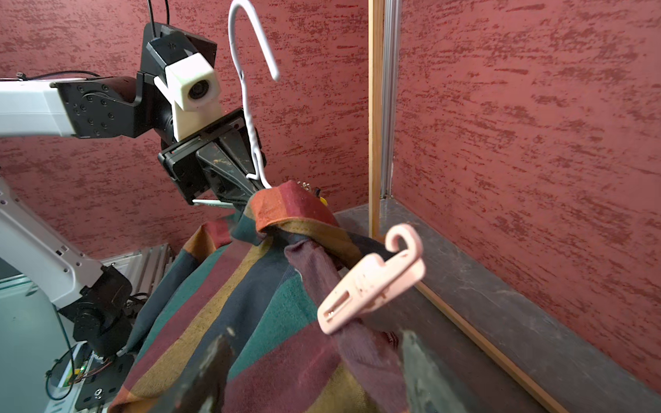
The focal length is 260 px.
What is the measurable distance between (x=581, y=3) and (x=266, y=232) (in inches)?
20.68

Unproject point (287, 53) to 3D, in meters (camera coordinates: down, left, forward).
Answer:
(-0.371, 0.113, 0.666)

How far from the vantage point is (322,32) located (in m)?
0.678

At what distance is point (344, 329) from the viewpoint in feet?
0.387

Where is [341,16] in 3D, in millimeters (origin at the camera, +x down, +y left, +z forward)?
(-463, -28, 680)

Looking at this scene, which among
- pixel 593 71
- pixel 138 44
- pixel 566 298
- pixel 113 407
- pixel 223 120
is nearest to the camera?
pixel 113 407

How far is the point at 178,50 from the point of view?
0.189 m

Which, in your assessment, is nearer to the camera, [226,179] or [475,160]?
[226,179]

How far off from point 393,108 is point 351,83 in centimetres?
15.4

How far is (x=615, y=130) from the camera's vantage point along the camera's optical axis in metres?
0.385

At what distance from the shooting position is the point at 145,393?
192 millimetres

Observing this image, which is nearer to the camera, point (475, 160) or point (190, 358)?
point (190, 358)

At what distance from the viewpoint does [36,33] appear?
0.471 metres

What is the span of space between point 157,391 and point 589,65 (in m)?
0.620

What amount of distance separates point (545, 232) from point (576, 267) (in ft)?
0.216

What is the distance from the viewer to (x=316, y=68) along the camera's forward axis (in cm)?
70.9

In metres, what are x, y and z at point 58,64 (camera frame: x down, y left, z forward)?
(-0.275, 0.568, 0.501)

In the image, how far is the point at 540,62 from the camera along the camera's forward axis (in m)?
0.443

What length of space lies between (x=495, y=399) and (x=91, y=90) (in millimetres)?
640

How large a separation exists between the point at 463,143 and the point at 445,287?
306mm

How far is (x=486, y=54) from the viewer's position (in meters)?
0.521

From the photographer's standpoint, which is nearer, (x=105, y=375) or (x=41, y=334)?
(x=105, y=375)

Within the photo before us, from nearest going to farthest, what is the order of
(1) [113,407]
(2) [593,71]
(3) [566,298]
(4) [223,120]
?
(1) [113,407] → (4) [223,120] → (2) [593,71] → (3) [566,298]
